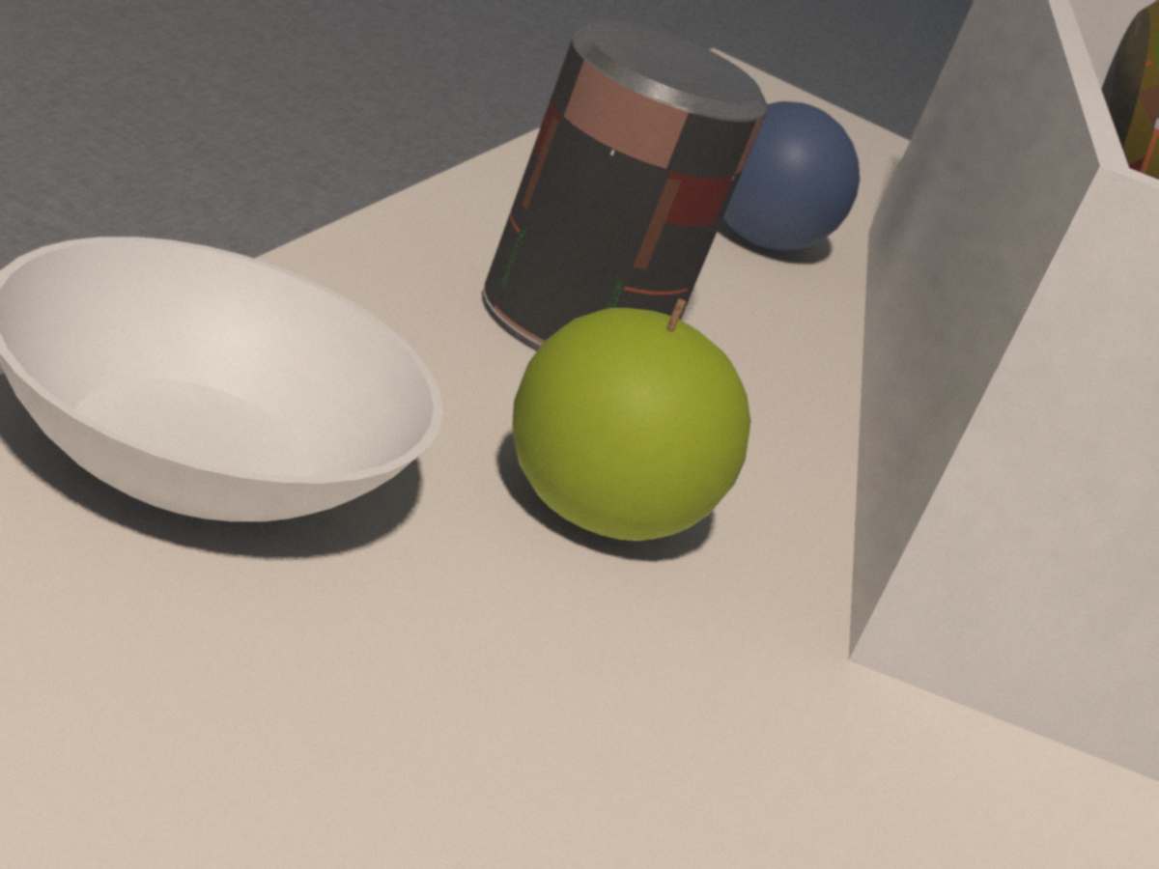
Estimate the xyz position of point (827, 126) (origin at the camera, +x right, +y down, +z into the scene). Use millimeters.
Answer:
(109, -136, 841)

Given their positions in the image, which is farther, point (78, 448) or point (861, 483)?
point (861, 483)

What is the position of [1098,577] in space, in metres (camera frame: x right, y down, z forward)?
(0.153, 0.042, 0.561)

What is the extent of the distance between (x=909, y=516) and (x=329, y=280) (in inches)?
9.21

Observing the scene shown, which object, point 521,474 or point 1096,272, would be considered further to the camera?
point 521,474

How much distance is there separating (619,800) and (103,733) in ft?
0.429

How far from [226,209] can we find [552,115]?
159.7 centimetres

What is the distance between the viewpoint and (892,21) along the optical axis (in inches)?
167.04

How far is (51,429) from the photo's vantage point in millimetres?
499

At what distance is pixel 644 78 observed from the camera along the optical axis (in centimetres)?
64.9

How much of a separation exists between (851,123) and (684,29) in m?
2.551

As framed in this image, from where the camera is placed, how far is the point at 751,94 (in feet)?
2.217

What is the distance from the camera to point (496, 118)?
2.802 metres

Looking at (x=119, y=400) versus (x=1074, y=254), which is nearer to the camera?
(x=1074, y=254)

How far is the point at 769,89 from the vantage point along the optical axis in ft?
3.617

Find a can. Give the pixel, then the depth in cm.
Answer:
(623,180), 66.1 cm

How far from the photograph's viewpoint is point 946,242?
2.307ft

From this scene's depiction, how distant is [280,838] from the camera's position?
0.434 metres
